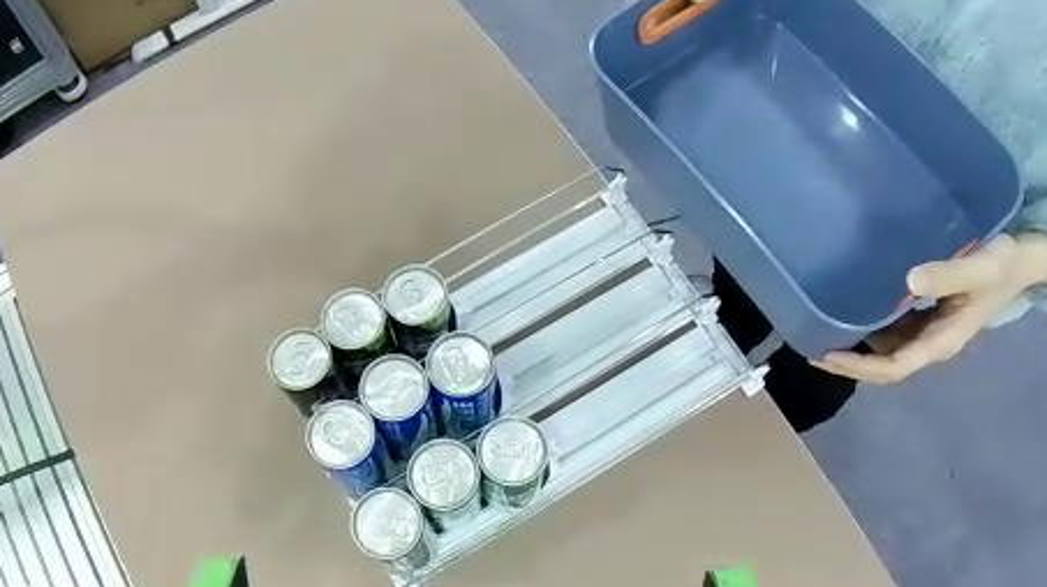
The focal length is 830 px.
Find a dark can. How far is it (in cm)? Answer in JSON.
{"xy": [458, 363], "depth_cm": 61.6}
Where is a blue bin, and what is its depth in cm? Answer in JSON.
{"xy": [810, 146], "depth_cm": 58.1}
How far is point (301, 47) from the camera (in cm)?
90.1
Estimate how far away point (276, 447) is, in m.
0.750
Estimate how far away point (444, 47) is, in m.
0.889
